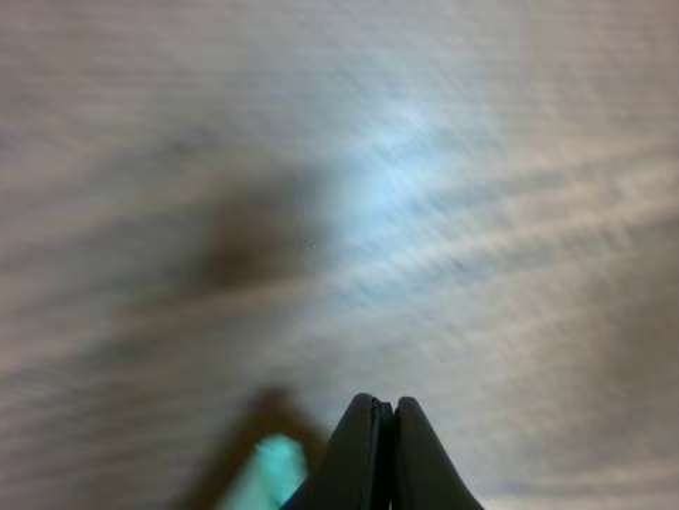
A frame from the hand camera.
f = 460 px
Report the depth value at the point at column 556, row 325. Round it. about 0.15 m
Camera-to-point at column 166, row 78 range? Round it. about 0.14 m
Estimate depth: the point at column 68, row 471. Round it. about 0.14 m
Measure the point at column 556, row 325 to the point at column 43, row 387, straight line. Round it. about 0.16 m
